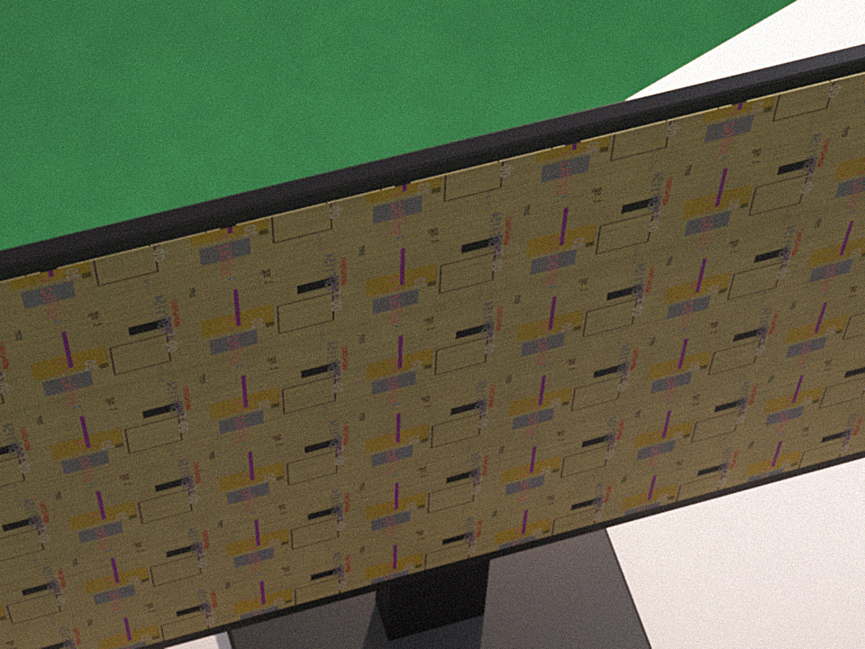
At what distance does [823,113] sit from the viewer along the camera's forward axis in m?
0.941

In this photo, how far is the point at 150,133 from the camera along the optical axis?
2.485 meters

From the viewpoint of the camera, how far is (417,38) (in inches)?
100.70

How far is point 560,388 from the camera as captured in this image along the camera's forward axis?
3.528 ft

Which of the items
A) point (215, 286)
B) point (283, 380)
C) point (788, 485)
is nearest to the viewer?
point (215, 286)

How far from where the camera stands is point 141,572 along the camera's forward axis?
110.6cm

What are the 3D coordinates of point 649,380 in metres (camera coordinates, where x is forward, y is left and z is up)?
(1.096, -0.100, -0.026)

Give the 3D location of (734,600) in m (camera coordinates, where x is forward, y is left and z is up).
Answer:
(1.322, -0.169, -0.154)

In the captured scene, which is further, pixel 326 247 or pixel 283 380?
pixel 283 380

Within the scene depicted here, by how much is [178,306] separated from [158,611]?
10.81 inches

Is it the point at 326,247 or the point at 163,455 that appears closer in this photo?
the point at 326,247

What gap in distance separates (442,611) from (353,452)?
23.9 cm

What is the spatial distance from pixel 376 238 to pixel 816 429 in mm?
366

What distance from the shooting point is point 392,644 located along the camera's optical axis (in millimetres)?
1292

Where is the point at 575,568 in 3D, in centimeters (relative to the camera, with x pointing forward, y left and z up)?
(131.8, -7.9, -13.6)

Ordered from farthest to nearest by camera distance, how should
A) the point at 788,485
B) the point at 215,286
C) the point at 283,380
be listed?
the point at 788,485
the point at 283,380
the point at 215,286

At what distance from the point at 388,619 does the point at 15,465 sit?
33.6cm

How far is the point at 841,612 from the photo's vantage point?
132.0cm

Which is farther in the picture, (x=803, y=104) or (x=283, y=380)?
(x=283, y=380)

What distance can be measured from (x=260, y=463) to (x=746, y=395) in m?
0.247

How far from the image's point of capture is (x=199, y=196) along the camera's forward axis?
244.7 cm

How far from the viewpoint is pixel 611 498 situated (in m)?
1.196

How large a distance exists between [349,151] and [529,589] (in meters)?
1.222
